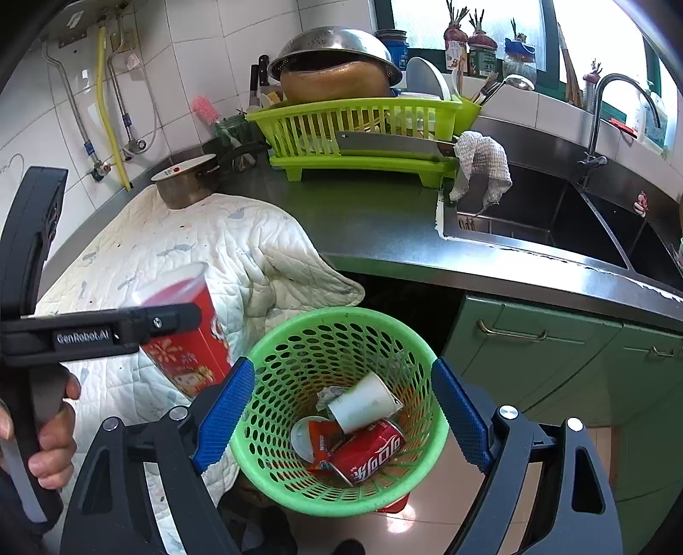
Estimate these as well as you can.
<question>In this picture, how far from the camera is the counter @ (384, 222)?</question>
<answer>40.0 centimetres</answer>
<question>Check: the basket @ (342, 410) nearer than 16 centimetres to camera? Write 1 for yes and 0 for no.</question>
<answer>0</answer>
<question>Camera distance of the quilt @ (179, 256)?</question>
<answer>40.2 centimetres</answer>
<question>So how far away from us is the surface at (365, 177) in this picture?</question>
<answer>52.2 centimetres</answer>
<question>For this image, is the surface at (257, 261) less than 20 centimetres away from the camera? Write 1 for yes and 0 for no.</question>
<answer>0</answer>
<question>For this image, determine the depth of the surface at (298, 129).</question>
<answer>45.2 centimetres</answer>
<question>Which has the larger distance to the camera, the surface at (366, 150) or the surface at (482, 308)?</question>
<answer>the surface at (366, 150)</answer>
